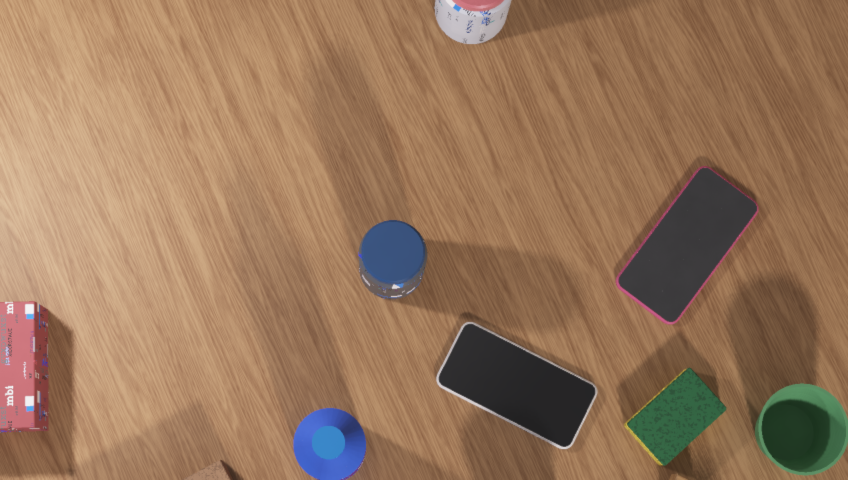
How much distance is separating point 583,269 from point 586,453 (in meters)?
0.186

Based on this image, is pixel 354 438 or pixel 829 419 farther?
pixel 829 419

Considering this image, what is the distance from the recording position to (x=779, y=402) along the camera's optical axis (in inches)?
67.95

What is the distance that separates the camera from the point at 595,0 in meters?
1.802

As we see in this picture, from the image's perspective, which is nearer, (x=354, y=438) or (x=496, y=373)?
(x=354, y=438)

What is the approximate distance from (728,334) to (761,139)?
0.206 meters

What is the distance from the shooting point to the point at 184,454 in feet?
5.636

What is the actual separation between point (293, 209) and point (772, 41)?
1.732 ft

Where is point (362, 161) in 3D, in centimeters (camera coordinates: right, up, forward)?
(-6.3, 8.0, 176.8)

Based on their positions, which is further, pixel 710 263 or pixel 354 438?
pixel 710 263

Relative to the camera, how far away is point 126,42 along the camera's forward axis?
1.779 meters

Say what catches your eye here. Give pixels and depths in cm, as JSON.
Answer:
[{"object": "phone", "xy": [687, 245], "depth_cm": 175.8}, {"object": "bottle", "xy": [330, 444], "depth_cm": 155.8}]

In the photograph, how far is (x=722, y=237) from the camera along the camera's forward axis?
69.30 inches

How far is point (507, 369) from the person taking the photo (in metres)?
1.733

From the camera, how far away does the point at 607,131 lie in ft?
5.845

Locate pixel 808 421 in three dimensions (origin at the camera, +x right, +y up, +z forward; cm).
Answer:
(38.7, -18.3, 173.9)

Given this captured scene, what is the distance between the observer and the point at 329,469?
1.589 meters

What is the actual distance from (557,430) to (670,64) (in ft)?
1.306
